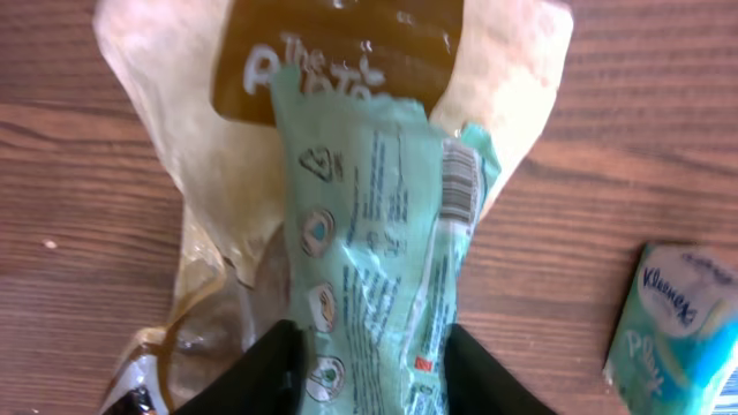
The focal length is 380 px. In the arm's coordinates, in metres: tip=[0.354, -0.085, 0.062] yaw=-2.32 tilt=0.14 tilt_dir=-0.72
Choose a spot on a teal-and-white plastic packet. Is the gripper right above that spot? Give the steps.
Teal-and-white plastic packet: at (390, 180)
Spot straight below the gripper: (366, 340)
Gap right in the picture ≈ 0.006 m
Gap up in the picture ≈ 0.041 m
Picture right, in the arm's axes = (cos(yaw), sin(yaw)) = (cos(-2.32), sin(-2.32)) = (-0.681, -0.732)
Picture up, in the arm's axes = (-sin(yaw), cos(yaw)) = (0.732, -0.681)
Move = gap right * picture right + gap up * picture up = 0.006 * (-0.681, -0.732) + 0.041 * (0.732, -0.681) = (0.026, -0.032) m
Goal = tip + move = (0.354, -0.085) + (0.026, -0.032) = (0.380, -0.117) m
Distance to move = sqrt(0.026^2 + (-0.032)^2) = 0.041 m
Lined up (within 0.02 m)? 0.041 >= 0.02, so no
